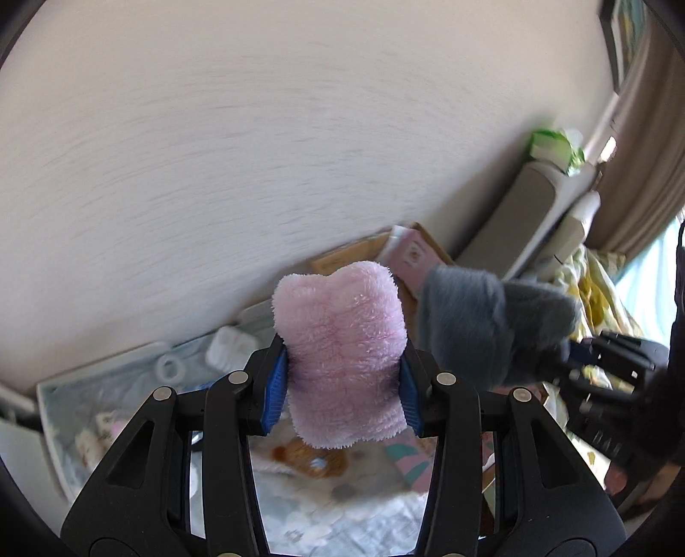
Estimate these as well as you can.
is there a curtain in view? yes, on the right
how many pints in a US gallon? 8 pints
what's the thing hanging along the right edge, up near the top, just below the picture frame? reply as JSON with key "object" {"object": "brown curtain"}
I want to know how far the fluffy pink sock at [343, 343] is from the camera. Answer in centimeters. Round it. 10 cm
Compute the norm of the vector from the fluffy pink sock at [343, 343] to pixel [206, 359]. Answer in centimeters. Round it. 26 cm
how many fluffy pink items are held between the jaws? just one
